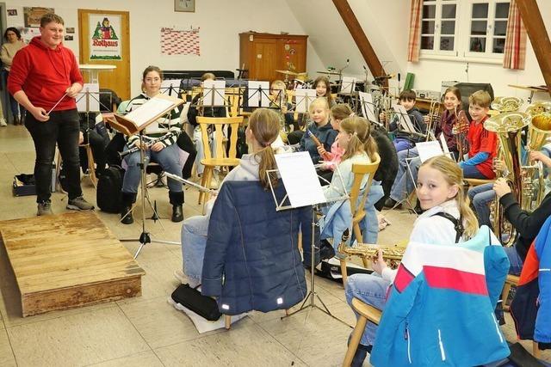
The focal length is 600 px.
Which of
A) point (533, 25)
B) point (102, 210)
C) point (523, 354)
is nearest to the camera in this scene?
point (523, 354)

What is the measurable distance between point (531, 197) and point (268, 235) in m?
1.50

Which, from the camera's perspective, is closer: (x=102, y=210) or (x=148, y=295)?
(x=148, y=295)

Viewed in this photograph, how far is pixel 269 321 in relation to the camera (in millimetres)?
3377

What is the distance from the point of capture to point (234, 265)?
9.91 ft

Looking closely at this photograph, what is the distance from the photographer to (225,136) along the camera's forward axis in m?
6.70

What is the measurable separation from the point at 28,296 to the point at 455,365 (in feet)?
7.54

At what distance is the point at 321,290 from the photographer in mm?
3830

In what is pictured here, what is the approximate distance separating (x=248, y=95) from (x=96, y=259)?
4034 mm

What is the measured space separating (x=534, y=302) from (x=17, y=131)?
901cm

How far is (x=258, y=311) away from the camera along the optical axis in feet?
10.9

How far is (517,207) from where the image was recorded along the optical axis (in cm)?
287

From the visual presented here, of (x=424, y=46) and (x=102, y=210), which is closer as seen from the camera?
(x=102, y=210)

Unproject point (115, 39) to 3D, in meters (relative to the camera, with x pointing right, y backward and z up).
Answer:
(-3.13, -11.80, 2.84)

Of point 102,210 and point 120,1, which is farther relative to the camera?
point 120,1

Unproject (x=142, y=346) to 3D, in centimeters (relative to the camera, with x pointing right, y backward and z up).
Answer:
(-68, -306, -83)

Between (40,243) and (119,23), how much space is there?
28.6 feet

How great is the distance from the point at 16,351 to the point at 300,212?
1577mm

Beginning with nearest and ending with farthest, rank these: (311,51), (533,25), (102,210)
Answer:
(102,210) → (533,25) → (311,51)

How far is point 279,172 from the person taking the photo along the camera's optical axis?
300 cm

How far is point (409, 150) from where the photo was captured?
601cm

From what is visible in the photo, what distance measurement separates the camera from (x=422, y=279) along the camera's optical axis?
2076 millimetres

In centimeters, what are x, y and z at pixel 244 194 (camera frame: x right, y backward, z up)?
(-16, -297, -6)
